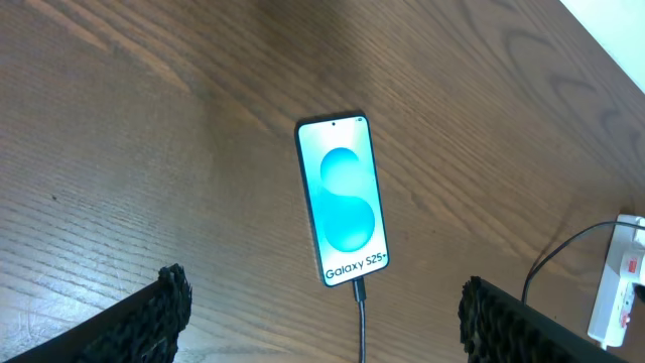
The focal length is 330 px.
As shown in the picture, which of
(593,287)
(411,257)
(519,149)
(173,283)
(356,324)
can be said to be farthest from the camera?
(593,287)

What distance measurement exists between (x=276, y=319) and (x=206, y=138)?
0.17 m

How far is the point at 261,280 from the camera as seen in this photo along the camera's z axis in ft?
0.96

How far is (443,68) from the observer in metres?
0.37

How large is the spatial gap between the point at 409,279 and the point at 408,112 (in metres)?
0.18

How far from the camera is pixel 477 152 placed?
15.52 inches

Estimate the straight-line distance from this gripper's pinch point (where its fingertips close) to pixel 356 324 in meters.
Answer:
0.27

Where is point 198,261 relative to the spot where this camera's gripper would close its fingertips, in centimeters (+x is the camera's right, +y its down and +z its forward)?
(-10.4, 3.2, 17.4)

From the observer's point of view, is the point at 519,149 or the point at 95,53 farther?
the point at 519,149

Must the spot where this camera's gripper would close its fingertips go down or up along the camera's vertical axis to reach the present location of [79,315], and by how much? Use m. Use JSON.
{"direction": "down", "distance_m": 0.064}

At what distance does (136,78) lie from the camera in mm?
246

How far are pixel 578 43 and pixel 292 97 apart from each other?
0.45 metres

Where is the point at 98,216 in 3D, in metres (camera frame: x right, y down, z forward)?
(-0.167, 0.025, 0.239)

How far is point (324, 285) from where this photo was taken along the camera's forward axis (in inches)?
12.47

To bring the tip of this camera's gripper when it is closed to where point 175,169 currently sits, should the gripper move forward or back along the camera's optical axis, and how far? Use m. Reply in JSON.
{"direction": "forward", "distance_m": 0.164}

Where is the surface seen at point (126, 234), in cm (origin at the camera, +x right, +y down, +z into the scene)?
(-15.1, 4.0, 24.7)

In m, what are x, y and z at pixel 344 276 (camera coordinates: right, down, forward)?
(0.018, 0.092, 0.317)

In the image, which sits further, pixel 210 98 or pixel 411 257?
pixel 411 257

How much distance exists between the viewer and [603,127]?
0.51 metres

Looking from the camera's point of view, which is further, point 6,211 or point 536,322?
point 6,211

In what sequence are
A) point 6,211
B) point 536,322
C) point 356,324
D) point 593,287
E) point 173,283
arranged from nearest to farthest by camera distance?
point 536,322 < point 173,283 < point 6,211 < point 356,324 < point 593,287

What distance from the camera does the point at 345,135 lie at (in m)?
0.31

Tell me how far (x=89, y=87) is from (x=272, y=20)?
6.04 inches

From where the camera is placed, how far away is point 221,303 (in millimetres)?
278

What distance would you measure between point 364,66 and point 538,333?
299 millimetres

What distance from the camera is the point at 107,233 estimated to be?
9.53 inches
